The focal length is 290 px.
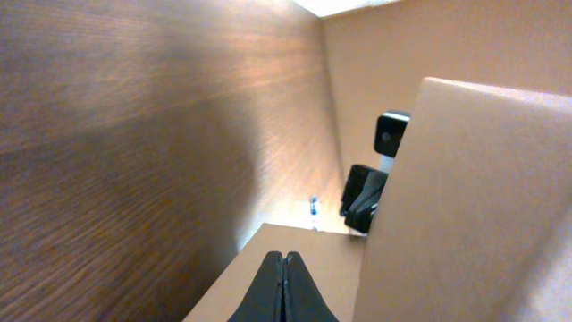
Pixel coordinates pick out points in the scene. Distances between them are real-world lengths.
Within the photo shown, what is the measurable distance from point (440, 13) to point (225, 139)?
0.783 metres

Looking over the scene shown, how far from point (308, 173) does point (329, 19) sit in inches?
22.17

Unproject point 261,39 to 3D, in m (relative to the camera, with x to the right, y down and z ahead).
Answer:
(-0.034, -0.163, 0.386)

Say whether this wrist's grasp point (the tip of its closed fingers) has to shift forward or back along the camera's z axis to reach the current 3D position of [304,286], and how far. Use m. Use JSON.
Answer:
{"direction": "back", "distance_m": 0.027}

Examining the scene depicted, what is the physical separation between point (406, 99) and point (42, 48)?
34.90 inches

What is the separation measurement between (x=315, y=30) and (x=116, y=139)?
0.675m

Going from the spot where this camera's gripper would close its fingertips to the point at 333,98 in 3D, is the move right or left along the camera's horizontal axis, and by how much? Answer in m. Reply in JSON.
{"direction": "right", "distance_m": 0.150}

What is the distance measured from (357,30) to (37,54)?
86.4cm

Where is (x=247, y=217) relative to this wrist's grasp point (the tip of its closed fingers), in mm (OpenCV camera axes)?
(-41, 25, 209)

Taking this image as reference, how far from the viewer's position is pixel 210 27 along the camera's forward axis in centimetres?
26.9

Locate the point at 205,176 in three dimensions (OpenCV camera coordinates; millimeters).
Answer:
(-68, 12, 241)

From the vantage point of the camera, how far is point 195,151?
23.3cm

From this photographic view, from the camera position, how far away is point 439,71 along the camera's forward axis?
0.820m

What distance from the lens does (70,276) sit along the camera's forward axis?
13.5cm

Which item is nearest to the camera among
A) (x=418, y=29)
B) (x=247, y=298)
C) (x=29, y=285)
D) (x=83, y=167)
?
(x=247, y=298)

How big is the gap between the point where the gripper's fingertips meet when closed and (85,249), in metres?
0.111

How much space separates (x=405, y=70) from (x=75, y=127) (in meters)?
0.875

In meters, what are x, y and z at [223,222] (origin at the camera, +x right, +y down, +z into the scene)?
(-0.057, 0.055, 0.263)

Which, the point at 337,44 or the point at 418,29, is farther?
the point at 337,44

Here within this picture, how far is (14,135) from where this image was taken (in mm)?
120

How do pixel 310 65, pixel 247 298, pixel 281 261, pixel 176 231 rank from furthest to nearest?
1. pixel 310 65
2. pixel 176 231
3. pixel 281 261
4. pixel 247 298

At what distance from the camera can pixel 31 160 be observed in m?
0.125

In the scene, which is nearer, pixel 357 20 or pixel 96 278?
pixel 96 278

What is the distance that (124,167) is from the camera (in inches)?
6.65

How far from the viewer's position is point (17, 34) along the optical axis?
124mm

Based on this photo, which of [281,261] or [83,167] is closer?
[281,261]

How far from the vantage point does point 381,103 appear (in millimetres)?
898
